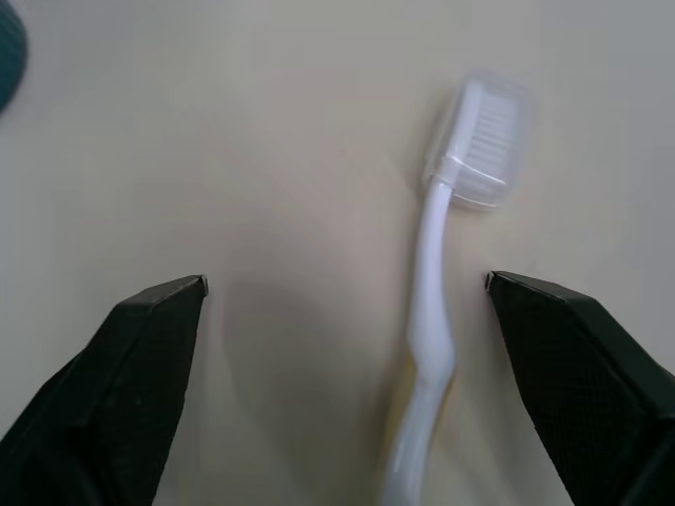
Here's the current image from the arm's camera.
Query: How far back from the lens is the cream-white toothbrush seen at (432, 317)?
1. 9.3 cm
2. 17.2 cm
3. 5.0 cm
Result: 1. 9.3 cm
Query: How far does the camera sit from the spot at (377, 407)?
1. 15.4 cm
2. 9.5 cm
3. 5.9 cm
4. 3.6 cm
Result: 2. 9.5 cm
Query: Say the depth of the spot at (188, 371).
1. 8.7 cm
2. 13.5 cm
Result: 1. 8.7 cm
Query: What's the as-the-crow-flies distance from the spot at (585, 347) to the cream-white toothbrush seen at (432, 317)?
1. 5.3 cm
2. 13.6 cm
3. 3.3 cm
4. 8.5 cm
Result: 3. 3.3 cm
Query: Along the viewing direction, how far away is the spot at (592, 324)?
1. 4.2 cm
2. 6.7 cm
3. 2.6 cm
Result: 2. 6.7 cm
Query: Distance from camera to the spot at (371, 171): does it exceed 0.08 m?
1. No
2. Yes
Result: 2. Yes
